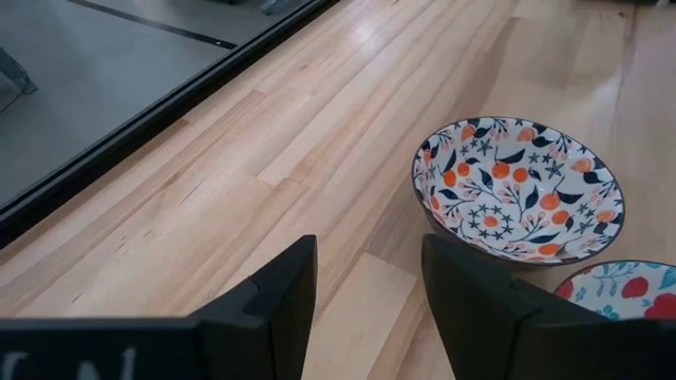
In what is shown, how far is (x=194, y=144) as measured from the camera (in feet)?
1.103

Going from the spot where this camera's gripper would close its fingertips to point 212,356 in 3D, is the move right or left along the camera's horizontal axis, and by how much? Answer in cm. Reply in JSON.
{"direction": "left", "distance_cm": 2.5}

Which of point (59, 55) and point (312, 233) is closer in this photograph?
point (312, 233)

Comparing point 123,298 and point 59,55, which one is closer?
point 123,298

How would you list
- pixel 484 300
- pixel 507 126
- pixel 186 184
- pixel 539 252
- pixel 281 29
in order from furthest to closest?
1. pixel 281 29
2. pixel 186 184
3. pixel 507 126
4. pixel 539 252
5. pixel 484 300

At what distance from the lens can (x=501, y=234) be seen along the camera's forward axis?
23.9 centimetres

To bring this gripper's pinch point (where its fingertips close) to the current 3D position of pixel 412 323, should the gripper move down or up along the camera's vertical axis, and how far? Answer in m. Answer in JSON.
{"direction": "down", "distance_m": 0.062}

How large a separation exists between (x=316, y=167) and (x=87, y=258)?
192 mm

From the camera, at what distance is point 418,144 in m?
0.316

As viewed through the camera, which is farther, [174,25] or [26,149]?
[174,25]

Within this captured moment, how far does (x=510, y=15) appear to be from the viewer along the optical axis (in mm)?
467

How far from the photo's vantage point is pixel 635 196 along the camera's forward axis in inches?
10.34

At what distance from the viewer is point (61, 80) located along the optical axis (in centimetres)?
211.8

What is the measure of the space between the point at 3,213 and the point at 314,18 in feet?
1.396

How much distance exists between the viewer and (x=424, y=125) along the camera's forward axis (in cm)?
33.2

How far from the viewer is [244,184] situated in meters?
0.297

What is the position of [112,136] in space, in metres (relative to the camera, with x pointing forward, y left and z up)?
(0.325, 0.219, 0.054)

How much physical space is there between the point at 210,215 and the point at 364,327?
0.497ft

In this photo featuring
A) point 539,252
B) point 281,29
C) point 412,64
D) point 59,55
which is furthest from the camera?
point 59,55

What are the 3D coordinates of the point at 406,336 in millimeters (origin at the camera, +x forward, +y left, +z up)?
(209, -40, -87)

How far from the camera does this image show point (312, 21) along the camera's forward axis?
19.44 inches

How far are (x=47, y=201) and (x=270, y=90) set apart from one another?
0.233 m

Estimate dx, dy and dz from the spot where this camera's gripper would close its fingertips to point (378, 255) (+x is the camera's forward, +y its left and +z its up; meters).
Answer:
(0.136, -0.017, -0.026)

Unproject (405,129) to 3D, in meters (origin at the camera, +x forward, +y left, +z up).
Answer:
(0.330, -0.062, 0.062)

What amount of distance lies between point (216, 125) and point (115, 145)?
9.3 cm

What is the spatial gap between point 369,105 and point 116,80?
2.310 m

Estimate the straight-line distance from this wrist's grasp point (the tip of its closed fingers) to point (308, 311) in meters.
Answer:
0.030
